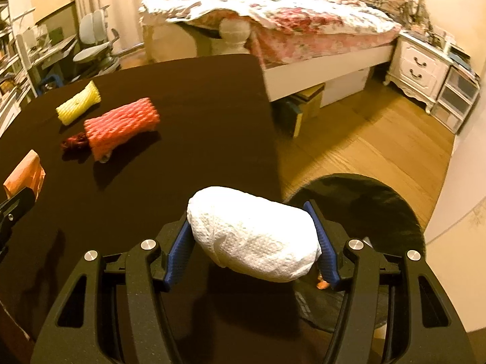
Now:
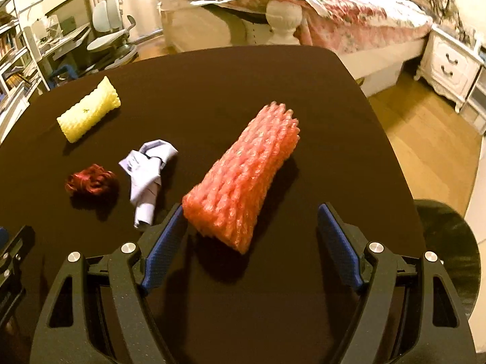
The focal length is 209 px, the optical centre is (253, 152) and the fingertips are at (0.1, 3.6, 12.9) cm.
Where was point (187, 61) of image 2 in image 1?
[153, 69]
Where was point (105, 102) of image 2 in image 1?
[90, 98]
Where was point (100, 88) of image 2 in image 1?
[87, 88]
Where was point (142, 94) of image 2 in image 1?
[117, 94]
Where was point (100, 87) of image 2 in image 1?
[87, 88]
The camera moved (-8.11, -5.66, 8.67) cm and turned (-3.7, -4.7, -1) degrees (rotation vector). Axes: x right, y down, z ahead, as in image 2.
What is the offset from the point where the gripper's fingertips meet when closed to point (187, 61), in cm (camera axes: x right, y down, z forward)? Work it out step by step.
In image 1: (153, 69)
Lens distortion: too large to triangulate
Depth ≈ 27.4 cm
Right of the camera ≈ -9.7 cm
Down from the camera ≈ -13.4 cm
Offset = (right, down, depth) − fingertips = (-9.7, -13.4, 27.4) − (0.1, 3.6, 12.9) = (-9.8, -17.0, 14.5) cm
Between the fingers? no
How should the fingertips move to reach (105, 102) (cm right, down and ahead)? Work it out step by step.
In image 1: (90, 98)
Lens distortion: too large to triangulate
Depth ≈ 19.4 cm
Right of the camera ≈ -17.5 cm
Down from the camera ≈ -5.9 cm
Offset = (right, down, depth) − fingertips = (-17.5, -5.9, 19.4) − (0.1, 3.6, 12.9) = (-17.6, -9.5, 6.5) cm
Between the fingers? no
